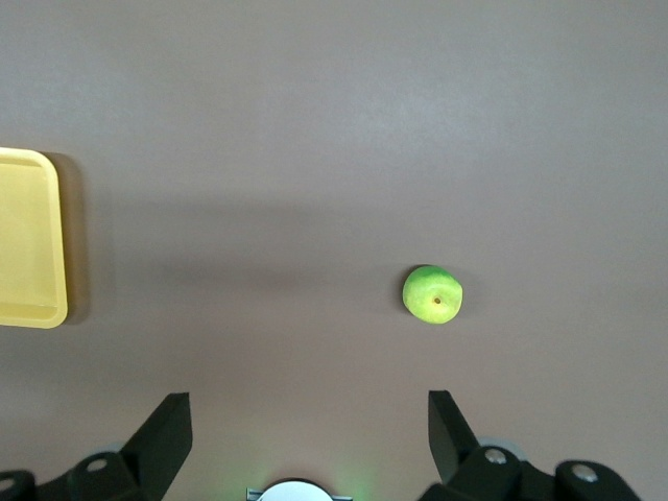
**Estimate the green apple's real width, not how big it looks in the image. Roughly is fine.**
82 mm

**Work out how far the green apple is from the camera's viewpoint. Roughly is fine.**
548 mm

